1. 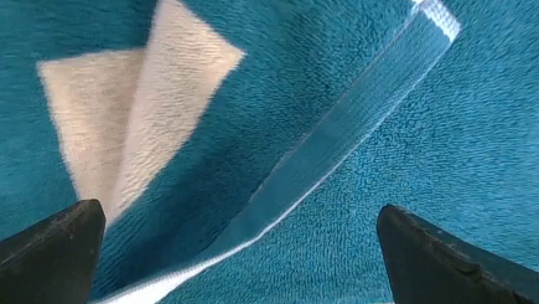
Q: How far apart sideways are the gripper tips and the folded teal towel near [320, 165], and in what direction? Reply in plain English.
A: Measured sideways from the fingers, the position of the folded teal towel near [320, 165] is 2.8 cm to the right.
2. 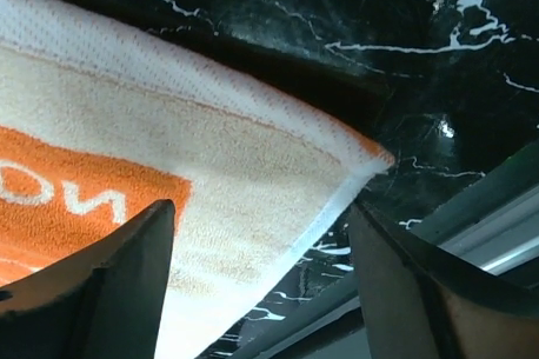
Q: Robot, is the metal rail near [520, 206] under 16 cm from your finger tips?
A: yes
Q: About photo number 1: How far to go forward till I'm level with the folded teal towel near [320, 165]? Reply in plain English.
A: The remaining forward travel before the fingers are even with the folded teal towel near [320, 165] is 2.8 cm.
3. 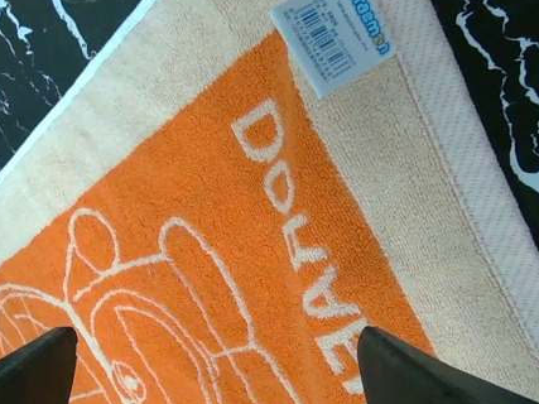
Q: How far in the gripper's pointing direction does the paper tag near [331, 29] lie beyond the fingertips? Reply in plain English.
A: The axial distance from the jaws to the paper tag near [331, 29] is 9.6 cm.
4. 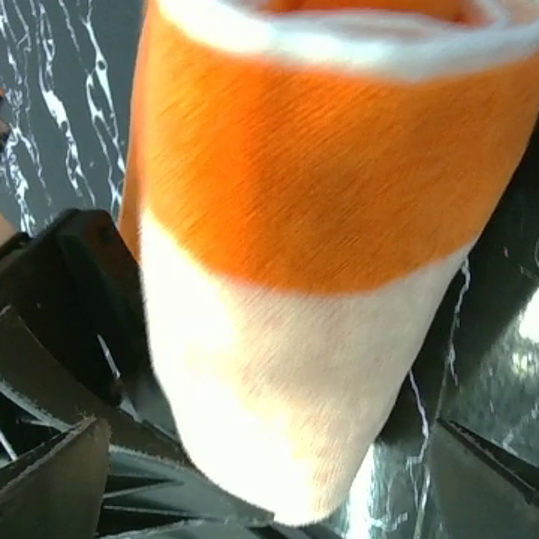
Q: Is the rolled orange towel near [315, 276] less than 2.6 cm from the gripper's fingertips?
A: no
